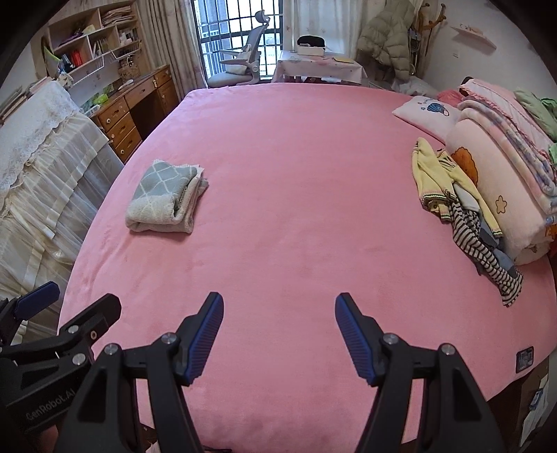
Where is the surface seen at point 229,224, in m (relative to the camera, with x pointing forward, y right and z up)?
(0.547, -0.132, 0.039)

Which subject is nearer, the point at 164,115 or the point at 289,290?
the point at 289,290

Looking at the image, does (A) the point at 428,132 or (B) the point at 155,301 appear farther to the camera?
(A) the point at 428,132

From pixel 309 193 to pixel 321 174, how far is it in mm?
95

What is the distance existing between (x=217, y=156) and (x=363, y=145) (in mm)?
554

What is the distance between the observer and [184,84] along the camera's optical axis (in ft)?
5.48

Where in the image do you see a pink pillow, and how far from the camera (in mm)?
(425, 112), 768 mm

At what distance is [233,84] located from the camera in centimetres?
149.0

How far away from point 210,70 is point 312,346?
9.099 ft

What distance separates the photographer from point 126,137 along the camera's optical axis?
1209mm

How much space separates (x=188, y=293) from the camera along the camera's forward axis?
1.474 ft

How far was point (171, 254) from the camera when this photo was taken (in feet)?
1.65

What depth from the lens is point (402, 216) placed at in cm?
56.2

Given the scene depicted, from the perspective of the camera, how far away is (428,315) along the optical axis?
40.4cm

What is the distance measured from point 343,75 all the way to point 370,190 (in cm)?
129.8

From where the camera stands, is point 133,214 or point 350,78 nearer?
point 133,214

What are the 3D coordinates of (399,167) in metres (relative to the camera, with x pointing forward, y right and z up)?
(0.668, 0.446, 0.269)

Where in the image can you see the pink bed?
[296, 209]

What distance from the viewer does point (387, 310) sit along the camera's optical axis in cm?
42.2
